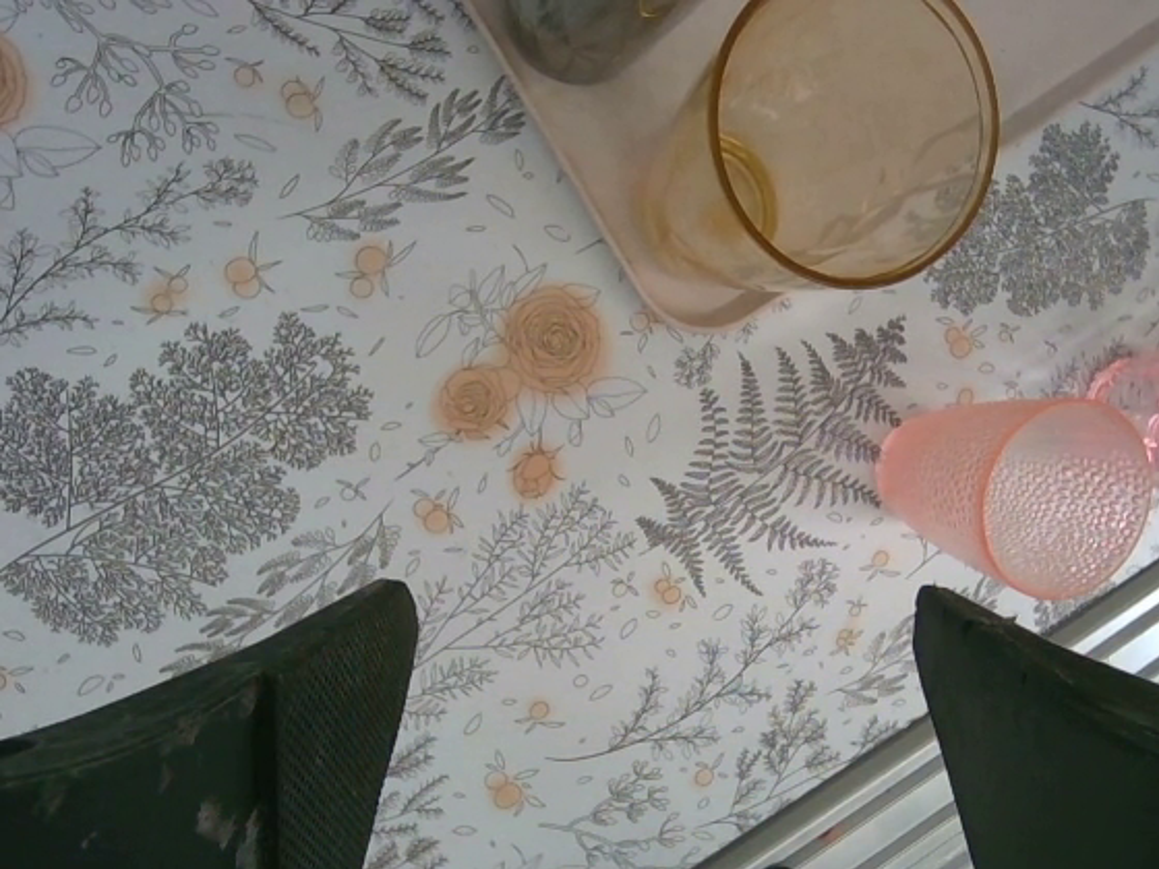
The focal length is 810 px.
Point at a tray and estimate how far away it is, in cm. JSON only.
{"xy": [1050, 50], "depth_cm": 37.2}
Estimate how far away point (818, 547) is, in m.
0.387
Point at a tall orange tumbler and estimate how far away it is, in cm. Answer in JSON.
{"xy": [1027, 487], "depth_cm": 30.4}
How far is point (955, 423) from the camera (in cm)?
33.5
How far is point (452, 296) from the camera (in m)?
0.328
